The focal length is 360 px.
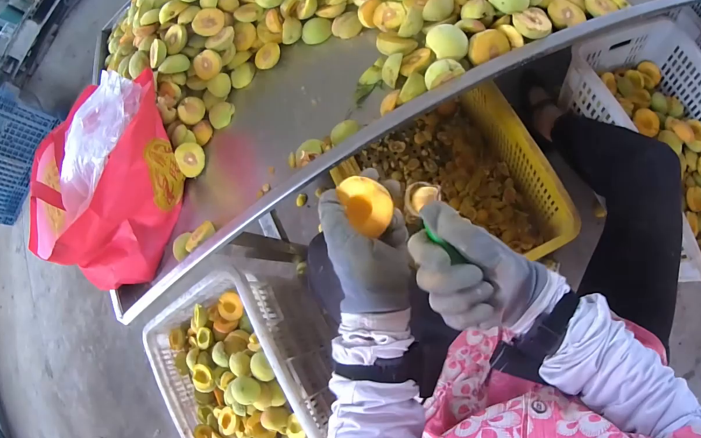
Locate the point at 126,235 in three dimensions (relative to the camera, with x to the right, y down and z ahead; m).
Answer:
(-0.405, 0.013, 0.555)

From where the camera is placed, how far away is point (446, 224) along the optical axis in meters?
0.298

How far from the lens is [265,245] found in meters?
0.803

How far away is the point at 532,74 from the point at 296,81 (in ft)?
2.035

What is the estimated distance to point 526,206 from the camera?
74.5 centimetres

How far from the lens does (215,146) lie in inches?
24.90

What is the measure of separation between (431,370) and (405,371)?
0.136ft

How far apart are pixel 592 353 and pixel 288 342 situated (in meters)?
0.603

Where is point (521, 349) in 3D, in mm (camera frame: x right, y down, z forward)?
(167, 126, 306)

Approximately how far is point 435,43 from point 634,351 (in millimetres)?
438

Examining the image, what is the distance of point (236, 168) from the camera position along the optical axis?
626mm

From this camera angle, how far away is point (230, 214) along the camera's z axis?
62.1cm

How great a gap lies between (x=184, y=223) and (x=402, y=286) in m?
0.465

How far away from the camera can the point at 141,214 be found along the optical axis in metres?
0.559

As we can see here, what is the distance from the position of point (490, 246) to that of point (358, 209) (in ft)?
0.460

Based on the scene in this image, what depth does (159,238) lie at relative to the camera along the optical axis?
0.591m

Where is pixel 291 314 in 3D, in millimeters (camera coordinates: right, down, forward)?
(-137, 213, 791)

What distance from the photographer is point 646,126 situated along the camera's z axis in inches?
21.74
